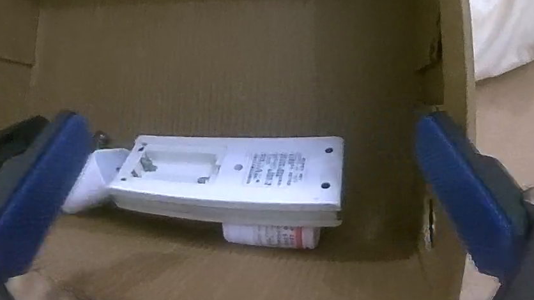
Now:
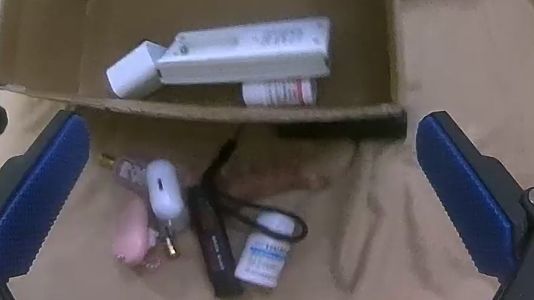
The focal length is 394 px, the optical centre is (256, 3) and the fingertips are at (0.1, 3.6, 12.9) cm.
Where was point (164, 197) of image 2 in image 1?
out of view
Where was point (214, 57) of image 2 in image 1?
[182, 195]
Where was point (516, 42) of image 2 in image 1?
out of view
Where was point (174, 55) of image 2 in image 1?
[131, 177]
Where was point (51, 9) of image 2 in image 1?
out of view
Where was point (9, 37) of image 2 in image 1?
out of view
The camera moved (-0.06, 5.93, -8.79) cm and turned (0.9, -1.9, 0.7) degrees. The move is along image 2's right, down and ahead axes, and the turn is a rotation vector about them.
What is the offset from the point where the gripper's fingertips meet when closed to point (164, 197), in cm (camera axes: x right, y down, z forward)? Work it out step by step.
Same point in image 1: out of view, so can't triangulate
Estimated depth ≈ 21.4 cm
Right of the camera ≈ -5.6 cm
Down from the camera ≈ 11.8 cm
Offset = (right, down, depth) - fingertips = (-5.6, 11.8, 21.4) - (0.1, 3.6, 12.9) = (-5.7, 8.2, 8.5) cm
Between the fingers? no
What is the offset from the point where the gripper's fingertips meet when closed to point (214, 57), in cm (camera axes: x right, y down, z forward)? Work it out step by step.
Same point in image 1: (182, 195)
Lens distortion: too large to triangulate
Estimated depth ≈ 25.8 cm
Right of the camera = (x - centre x) × depth / focal length = (214 - 256) × 25.8 / 394 = -2.8 cm
Down from the camera = (y - centre y) × depth / focal length = (57 - 3) × 25.8 / 394 = 3.5 cm
Offset = (right, down, depth) - fingertips = (-2.8, 3.5, 25.8) - (0.1, 3.6, 12.9) = (-2.9, -0.1, 12.9) cm
Between the fingers? no
